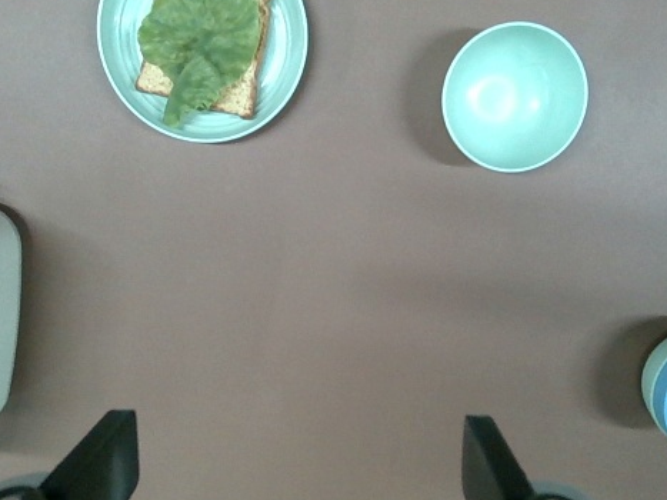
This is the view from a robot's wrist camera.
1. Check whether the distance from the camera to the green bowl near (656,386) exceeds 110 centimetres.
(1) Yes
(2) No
2
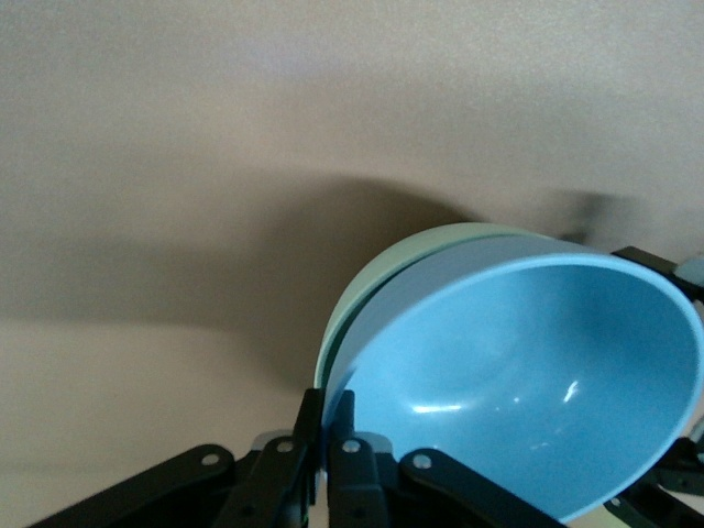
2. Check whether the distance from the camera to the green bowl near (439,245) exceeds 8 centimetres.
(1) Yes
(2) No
1
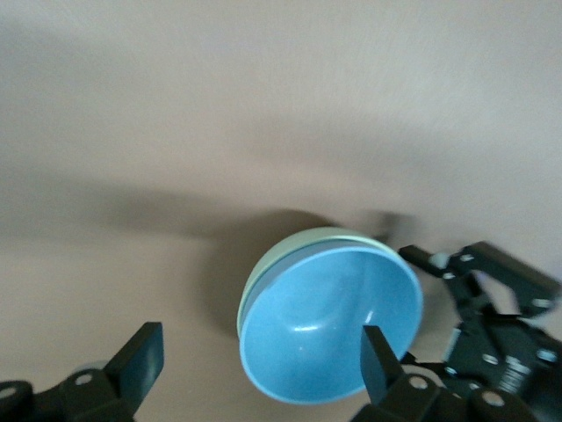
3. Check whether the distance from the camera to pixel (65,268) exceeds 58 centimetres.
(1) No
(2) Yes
1
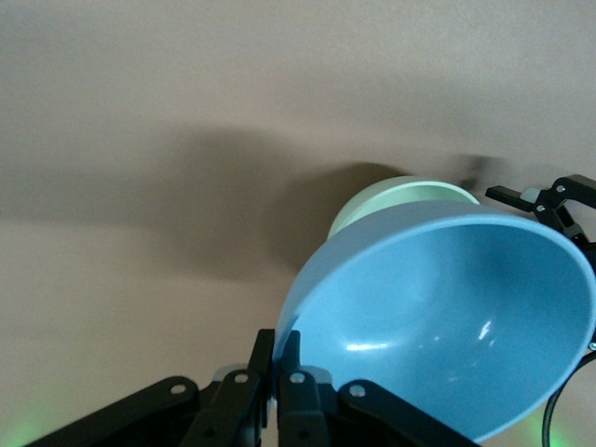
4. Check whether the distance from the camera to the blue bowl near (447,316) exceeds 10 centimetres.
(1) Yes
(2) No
1
